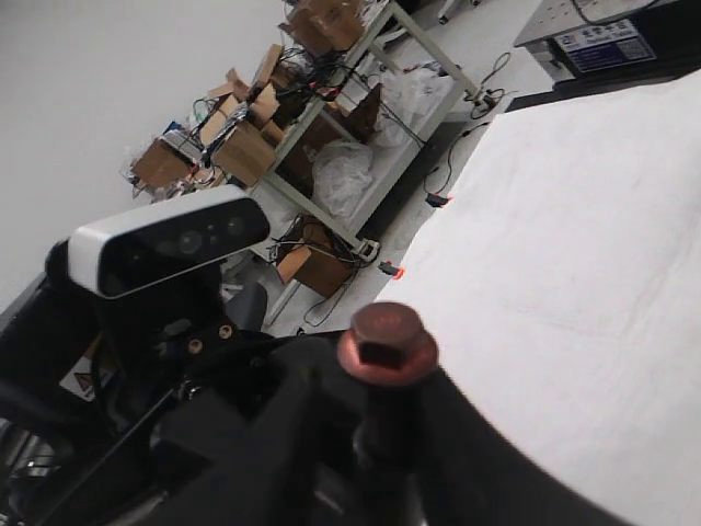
Going straight from the spot at pixel (433, 439) to the metal shelf rack at pixel (323, 219) covers 254 cm.
Between the spot at pixel (494, 46) and the metal shelf rack at pixel (323, 219), the lens is nearest to the metal shelf rack at pixel (323, 219).
The distance separating the spot at pixel (494, 46) and the spot at pixel (340, 310) is roughly 179 cm.
Compared with the spot at pixel (433, 439), the spot at pixel (206, 79) is farther from the lens by 377 cm.
Measured from the camera, the spot at pixel (146, 60) is 371 cm away.
The camera depth at the spot at pixel (340, 310) is 259 cm.
The depth of the spot at pixel (500, 58) is 296 cm.
The spot at pixel (463, 88) is at a depth of 276 cm.
